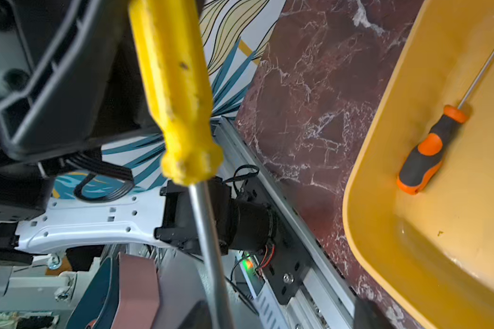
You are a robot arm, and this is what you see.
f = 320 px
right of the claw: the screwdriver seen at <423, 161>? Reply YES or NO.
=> YES
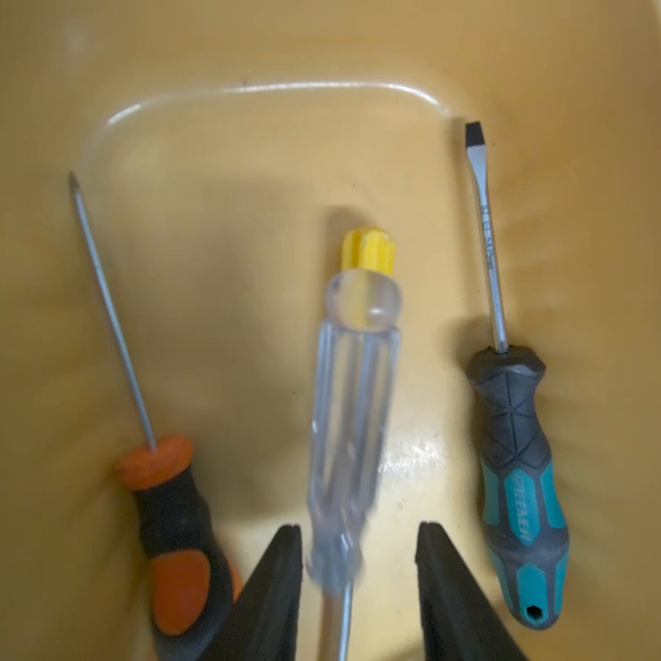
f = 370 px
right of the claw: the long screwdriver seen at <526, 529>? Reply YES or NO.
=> YES
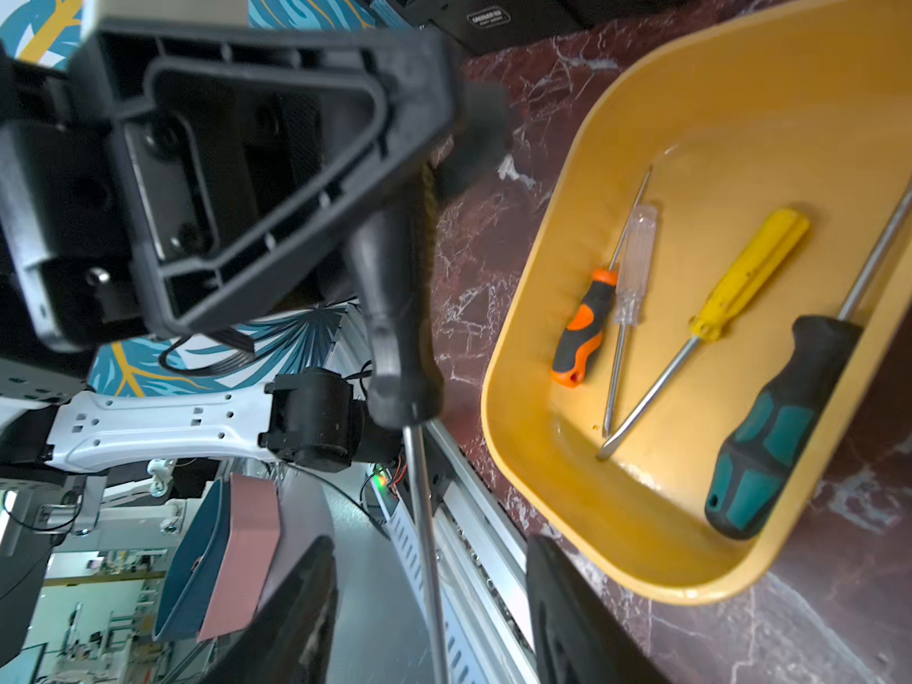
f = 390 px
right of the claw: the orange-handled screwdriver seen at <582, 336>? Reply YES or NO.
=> YES
